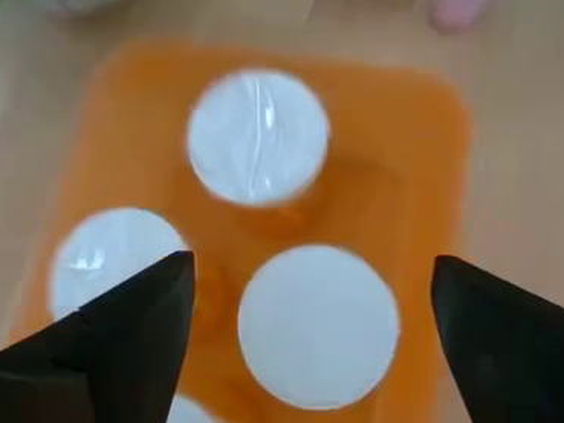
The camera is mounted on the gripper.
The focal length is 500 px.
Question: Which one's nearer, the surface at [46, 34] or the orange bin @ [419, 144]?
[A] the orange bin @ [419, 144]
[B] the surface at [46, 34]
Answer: A

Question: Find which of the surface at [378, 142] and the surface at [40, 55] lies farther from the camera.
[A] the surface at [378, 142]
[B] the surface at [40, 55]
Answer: B

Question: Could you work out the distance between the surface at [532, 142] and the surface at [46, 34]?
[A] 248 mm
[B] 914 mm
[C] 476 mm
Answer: A

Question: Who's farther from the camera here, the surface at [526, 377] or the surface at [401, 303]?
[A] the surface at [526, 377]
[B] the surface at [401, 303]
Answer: B

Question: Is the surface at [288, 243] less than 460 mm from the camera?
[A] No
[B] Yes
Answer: B

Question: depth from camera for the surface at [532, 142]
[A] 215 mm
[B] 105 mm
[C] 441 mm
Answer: A

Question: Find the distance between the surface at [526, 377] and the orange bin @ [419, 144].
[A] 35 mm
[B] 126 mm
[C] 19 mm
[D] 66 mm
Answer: B

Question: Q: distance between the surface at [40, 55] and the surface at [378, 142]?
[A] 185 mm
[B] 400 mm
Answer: A

